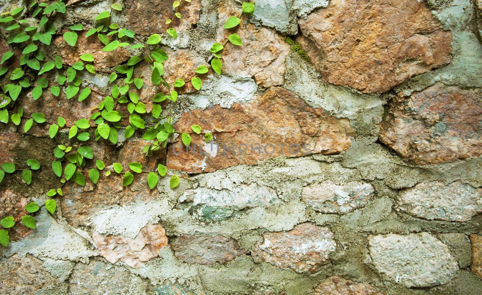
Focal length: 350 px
### What's the physical length of the rust-colored rock at (260, 129)?
About 351 mm

### length the green moss at (297, 49) please
About 70 mm

### Can you measure the green moss at (297, 49) to the rust-colored rock at (260, 129)?
About 171 mm

### Find the depth of the rust-colored rock at (260, 129).
About 687 mm

